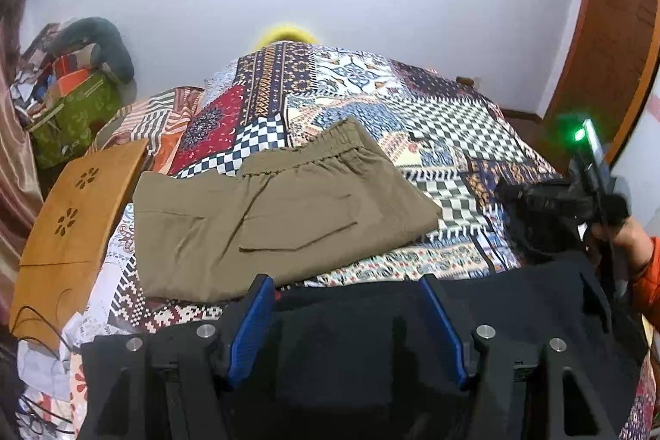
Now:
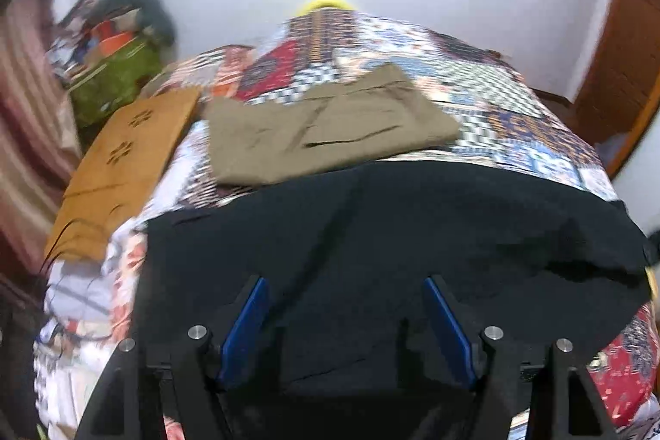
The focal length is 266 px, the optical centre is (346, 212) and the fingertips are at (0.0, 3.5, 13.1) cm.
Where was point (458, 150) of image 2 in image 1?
[434, 237]
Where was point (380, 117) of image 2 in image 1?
[335, 207]
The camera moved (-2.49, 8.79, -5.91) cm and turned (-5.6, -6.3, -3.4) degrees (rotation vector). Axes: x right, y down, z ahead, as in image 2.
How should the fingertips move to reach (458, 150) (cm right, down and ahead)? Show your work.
Same point in image 1: (434, 237)
Lens distortion: too large to triangulate
Depth by eye ≈ 31.7 cm
Right of the camera ≈ 14.6 cm
Down from the camera ≈ -8.1 cm
From the fingertips = (right, down, depth) − fingertips = (14.6, -8.1, 31.7) − (0.0, 3.5, 13.1) = (14.6, -11.6, 18.6) cm
If I closed now, would that point be between the fingertips? no
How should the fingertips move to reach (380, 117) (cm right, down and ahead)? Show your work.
Same point in image 1: (335, 207)
Lens distortion: too large to triangulate
Depth by eye ≈ 31.5 cm
Right of the camera ≈ 4.3 cm
Down from the camera ≈ -11.8 cm
From the fingertips = (right, down, depth) − fingertips = (4.3, -11.8, 31.5) − (0.0, 3.5, 13.1) = (4.3, -15.3, 18.4) cm
If I closed now, would that point be between the fingertips? no
